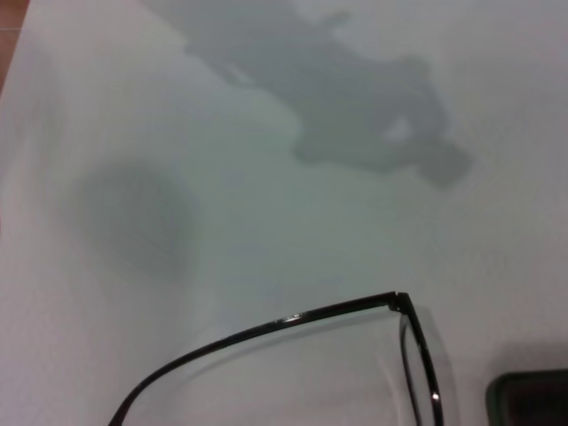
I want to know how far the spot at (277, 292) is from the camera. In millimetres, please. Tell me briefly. From where the picture was taken, the spot at (277, 292) is about 266 millimetres away.
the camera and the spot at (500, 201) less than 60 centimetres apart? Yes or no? Yes.
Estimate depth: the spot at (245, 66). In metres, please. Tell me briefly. From the viewpoint of this photo, the spot at (245, 66) is 0.328 metres away.
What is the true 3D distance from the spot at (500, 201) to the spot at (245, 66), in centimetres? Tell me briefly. The distance from the spot at (500, 201) to the spot at (245, 66) is 16.7 centimetres.
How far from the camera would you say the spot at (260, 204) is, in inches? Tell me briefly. Looking through the camera, the spot at (260, 204) is about 11.3 inches away.
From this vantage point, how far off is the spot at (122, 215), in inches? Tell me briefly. Along the camera's viewing axis, the spot at (122, 215) is 11.2 inches out.
